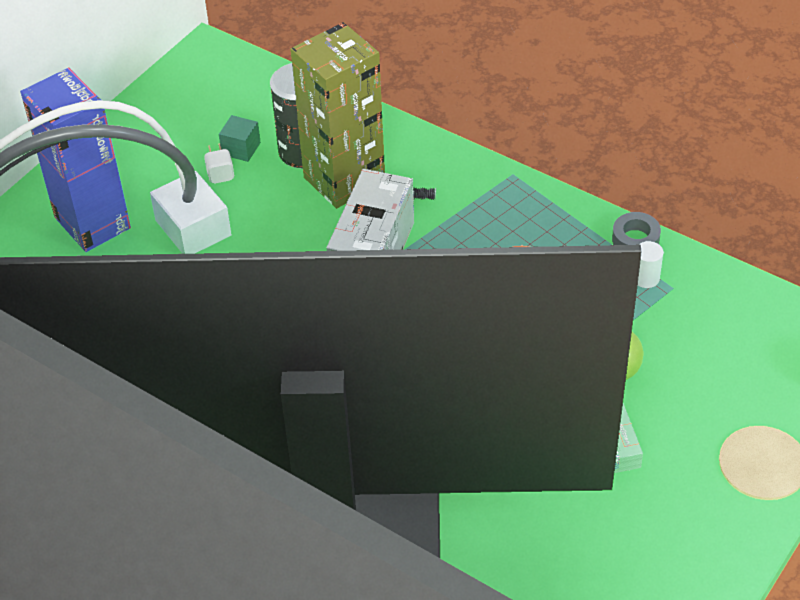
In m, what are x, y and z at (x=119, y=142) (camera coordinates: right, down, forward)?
(-0.354, -0.199, 2.053)

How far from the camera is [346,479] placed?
1.525 meters

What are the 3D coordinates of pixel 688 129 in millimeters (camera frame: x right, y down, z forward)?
(601, -355, 3390)

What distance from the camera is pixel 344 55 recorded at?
6.016 ft

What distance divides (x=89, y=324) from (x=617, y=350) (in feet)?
1.502

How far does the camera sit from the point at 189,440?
3.428 ft

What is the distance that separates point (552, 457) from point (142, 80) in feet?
2.868

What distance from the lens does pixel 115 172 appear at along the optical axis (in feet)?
6.164

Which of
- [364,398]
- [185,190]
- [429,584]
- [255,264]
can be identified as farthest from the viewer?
[185,190]

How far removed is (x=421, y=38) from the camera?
3.605 metres

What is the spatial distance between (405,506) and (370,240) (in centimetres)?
32.1

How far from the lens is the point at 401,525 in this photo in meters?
1.653

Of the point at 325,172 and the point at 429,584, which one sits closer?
the point at 429,584

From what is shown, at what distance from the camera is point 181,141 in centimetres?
205.1

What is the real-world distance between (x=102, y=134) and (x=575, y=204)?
23.20 inches

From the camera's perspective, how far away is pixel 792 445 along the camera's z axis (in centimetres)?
171.3

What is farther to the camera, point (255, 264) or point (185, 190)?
point (185, 190)
